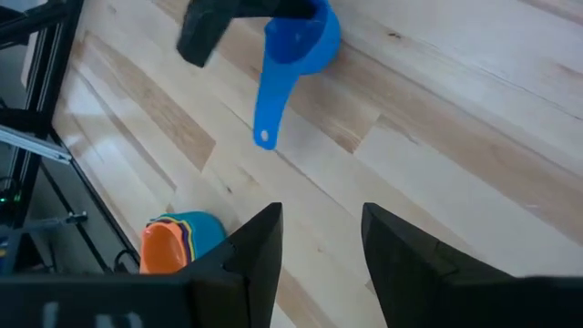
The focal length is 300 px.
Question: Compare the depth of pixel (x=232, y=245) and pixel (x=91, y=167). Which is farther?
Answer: pixel (x=91, y=167)

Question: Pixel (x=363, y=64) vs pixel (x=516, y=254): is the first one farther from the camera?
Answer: Yes.

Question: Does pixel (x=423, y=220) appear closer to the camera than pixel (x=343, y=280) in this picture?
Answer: Yes.

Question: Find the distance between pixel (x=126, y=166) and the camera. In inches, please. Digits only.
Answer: 18.0

